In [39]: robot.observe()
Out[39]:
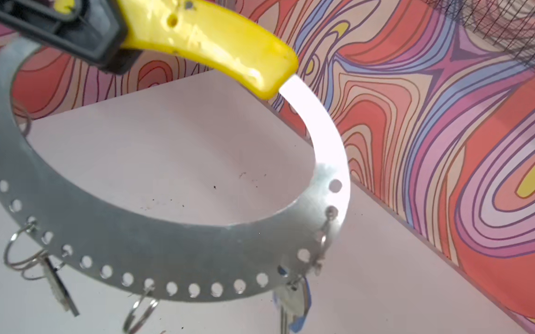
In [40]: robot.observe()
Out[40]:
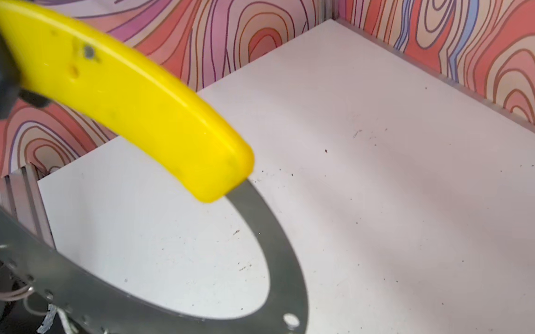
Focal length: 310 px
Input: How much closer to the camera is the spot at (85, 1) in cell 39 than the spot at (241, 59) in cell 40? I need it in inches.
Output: 26.3 inches
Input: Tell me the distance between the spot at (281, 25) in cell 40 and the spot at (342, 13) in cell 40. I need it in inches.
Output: 6.3 inches
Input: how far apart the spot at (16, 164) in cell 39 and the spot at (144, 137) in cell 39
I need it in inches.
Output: 22.0 inches
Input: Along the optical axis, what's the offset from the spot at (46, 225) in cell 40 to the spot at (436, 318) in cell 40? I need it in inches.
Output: -7.1 inches
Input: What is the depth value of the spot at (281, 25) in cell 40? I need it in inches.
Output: 31.1 inches
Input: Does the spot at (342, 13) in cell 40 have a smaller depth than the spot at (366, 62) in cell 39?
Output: No
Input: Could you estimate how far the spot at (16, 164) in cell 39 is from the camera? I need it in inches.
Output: 4.7 inches
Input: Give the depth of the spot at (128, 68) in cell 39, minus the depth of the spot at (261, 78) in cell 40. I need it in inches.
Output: -22.5 inches
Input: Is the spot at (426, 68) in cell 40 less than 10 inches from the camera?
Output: No
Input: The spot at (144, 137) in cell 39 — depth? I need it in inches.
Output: 25.7 inches
